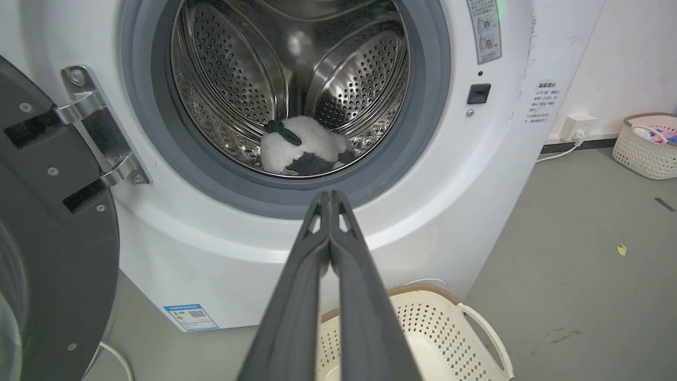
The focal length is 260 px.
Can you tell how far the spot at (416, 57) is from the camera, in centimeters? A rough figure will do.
29 centimeters
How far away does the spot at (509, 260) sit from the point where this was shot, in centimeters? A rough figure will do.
65 centimeters
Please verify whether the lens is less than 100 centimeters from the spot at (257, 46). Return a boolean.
true
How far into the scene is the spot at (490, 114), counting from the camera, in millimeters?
301 millimeters
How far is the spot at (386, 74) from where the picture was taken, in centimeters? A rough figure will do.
66 centimeters
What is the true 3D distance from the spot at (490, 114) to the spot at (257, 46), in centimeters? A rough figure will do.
52 centimeters
